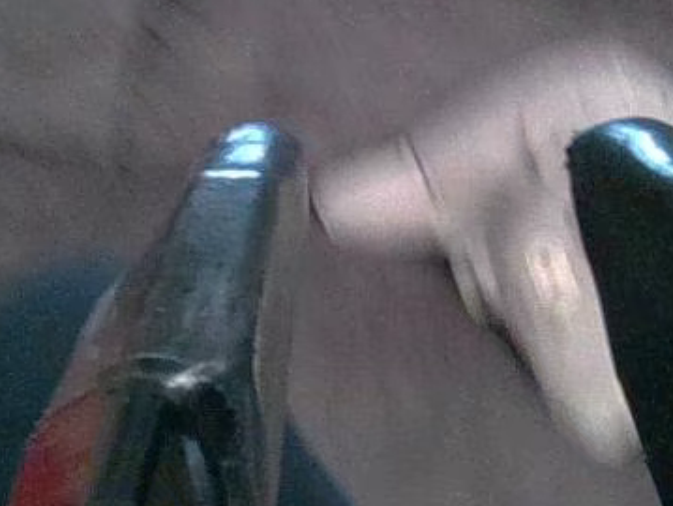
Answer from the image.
Tell me the distance from the viewpoint to the surface at (364,186). Measure in cm. A rough figure will do. Leave out the unit. 87
is the surface at (79,177) further away than 52 cm from cam yes
Taking the surface at (330,398) as the closer one, how much farther is the surface at (477,128) (cm)? A rough figure will do. Leave out the unit. 12
Is the gap between the camera and the surface at (295,12) smaller than 40 cm? no
The surface at (295,12) and the surface at (477,128): distance (cm)? A rough figure will do. Leave out the unit. 25
Is the surface at (435,141) at less than 200 cm from the camera? yes
Depth to the surface at (370,4), please. Measure in cm. A rough figure will do. Leave out the unit. 86
